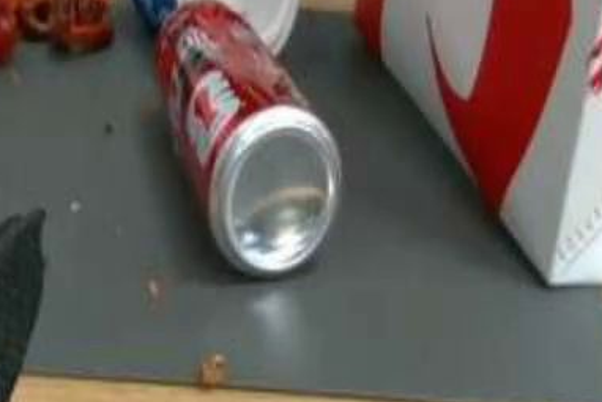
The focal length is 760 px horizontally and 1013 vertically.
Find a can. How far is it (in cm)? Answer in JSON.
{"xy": [257, 150], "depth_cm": 29.2}
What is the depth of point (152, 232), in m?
0.33
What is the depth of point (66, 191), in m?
0.35
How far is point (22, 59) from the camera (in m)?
0.48
